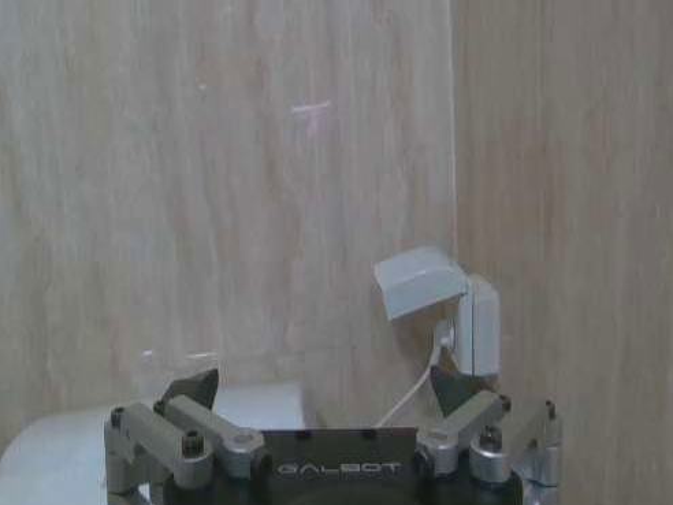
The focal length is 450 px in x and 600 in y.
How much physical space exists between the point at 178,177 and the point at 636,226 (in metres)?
0.592

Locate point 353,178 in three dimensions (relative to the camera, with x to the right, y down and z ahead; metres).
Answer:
(0.027, -0.090, 0.722)

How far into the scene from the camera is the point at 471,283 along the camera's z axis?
0.630 meters

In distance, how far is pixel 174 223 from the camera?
2.304ft

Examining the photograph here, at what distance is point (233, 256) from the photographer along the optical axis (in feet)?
2.363

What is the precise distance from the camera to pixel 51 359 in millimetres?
715

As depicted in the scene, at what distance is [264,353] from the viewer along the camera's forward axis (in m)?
0.750

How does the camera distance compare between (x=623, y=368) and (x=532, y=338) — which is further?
(x=532, y=338)

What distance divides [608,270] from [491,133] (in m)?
0.237

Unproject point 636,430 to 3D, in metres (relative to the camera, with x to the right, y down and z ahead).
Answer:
(0.252, 0.112, 0.389)

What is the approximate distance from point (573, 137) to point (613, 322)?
0.444 feet

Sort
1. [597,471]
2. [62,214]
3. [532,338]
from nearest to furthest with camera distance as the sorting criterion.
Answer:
[597,471] < [532,338] < [62,214]

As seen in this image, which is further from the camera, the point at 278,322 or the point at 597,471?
the point at 278,322

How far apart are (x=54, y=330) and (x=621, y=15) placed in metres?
0.812

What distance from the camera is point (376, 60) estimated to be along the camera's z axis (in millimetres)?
700

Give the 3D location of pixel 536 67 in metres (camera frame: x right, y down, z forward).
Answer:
(0.216, -0.150, 0.492)

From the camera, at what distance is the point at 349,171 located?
28.35 inches

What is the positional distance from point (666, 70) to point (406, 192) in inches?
16.46

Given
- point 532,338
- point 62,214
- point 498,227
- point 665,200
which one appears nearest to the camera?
point 665,200

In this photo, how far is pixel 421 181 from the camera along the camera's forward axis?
735 millimetres

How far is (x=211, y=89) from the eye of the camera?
677 mm

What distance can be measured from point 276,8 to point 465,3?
0.278 metres

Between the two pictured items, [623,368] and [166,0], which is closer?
[623,368]
